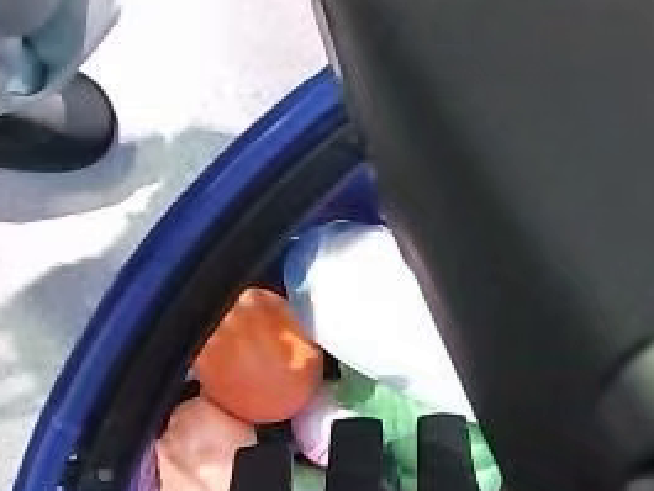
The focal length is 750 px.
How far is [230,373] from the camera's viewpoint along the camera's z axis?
1.331 ft

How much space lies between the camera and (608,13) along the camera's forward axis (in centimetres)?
7.3

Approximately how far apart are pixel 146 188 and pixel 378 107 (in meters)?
0.46

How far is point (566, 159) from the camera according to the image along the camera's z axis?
0.06 m

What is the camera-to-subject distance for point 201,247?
218 millimetres

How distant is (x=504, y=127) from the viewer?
0.221ft

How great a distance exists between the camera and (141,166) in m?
0.53

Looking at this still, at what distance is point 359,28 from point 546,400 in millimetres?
47

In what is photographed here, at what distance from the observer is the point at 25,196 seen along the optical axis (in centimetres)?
52.0

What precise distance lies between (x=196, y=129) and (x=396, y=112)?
0.47 metres

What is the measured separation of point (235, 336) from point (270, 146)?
7.66 inches

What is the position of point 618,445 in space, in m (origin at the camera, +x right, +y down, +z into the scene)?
(0.021, 0.014, 0.051)

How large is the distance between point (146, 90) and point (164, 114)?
18 millimetres

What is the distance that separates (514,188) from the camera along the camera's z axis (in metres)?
0.06

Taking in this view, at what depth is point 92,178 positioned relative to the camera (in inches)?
20.67

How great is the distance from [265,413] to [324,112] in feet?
0.77

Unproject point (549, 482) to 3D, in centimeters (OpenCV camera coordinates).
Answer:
(1.9, 2.0, 5.9)

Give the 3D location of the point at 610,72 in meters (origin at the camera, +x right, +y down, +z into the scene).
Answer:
(0.026, -0.016, 0.068)
